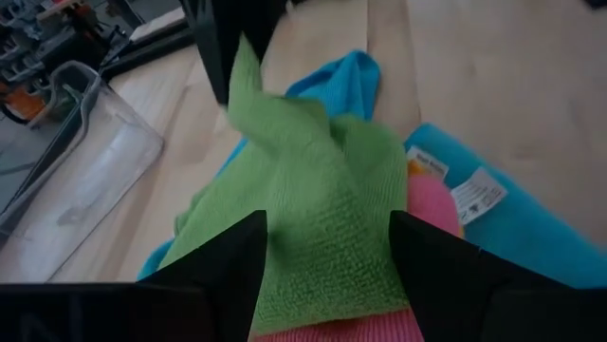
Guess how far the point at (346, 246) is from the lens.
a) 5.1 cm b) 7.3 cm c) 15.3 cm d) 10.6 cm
d
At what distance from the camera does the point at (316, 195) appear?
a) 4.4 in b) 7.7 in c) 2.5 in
a
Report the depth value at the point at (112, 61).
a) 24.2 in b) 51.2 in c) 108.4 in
a
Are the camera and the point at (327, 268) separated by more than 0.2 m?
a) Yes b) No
b
